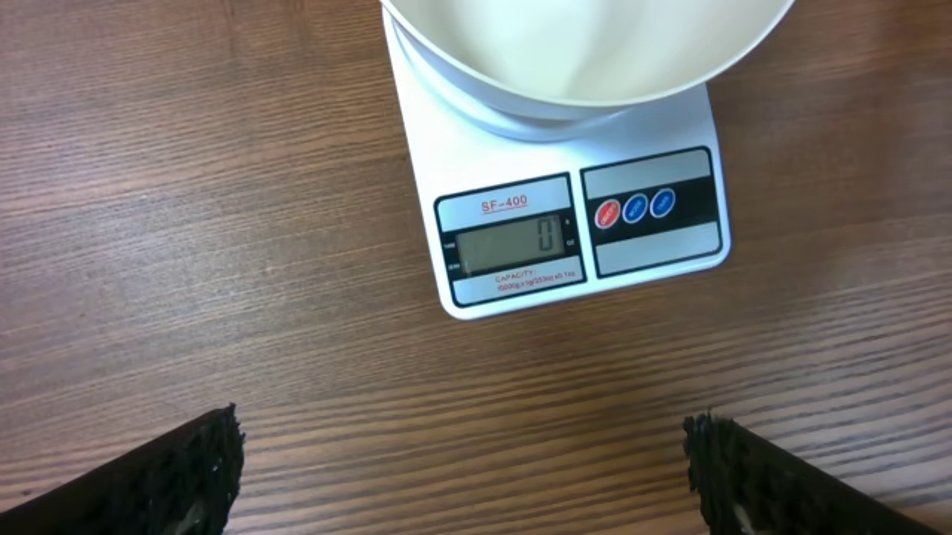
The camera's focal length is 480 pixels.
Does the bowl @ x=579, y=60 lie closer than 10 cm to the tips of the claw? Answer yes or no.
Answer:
no
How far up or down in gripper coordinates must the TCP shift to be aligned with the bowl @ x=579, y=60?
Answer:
up: 6.1 cm
